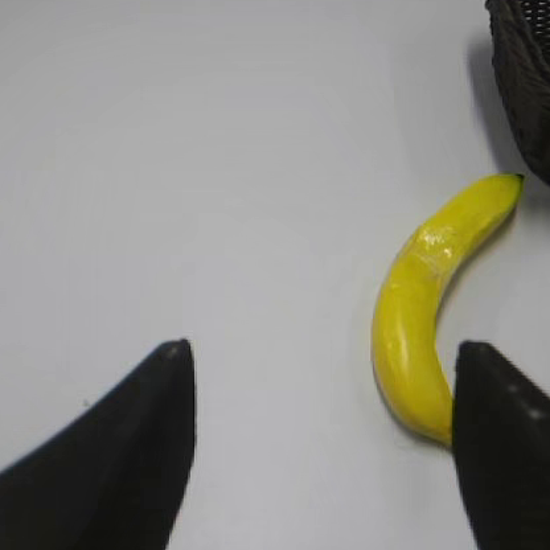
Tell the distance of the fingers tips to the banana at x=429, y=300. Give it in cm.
25.6 cm

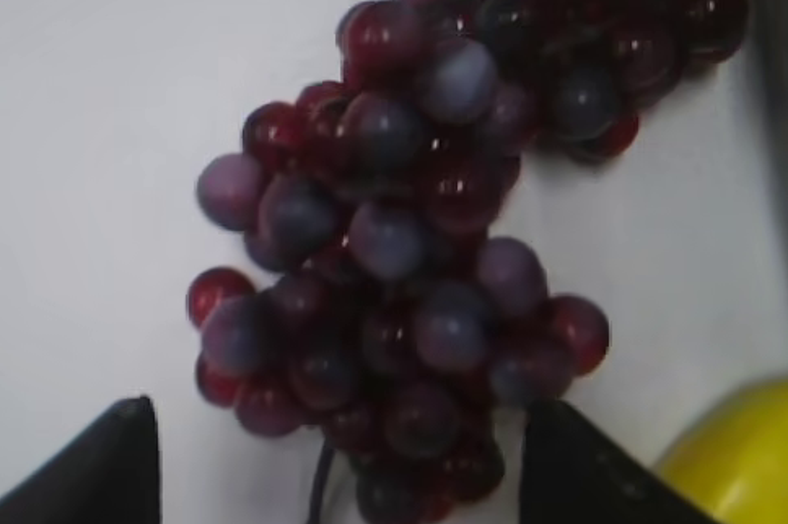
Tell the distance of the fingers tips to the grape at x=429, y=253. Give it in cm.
6.4 cm

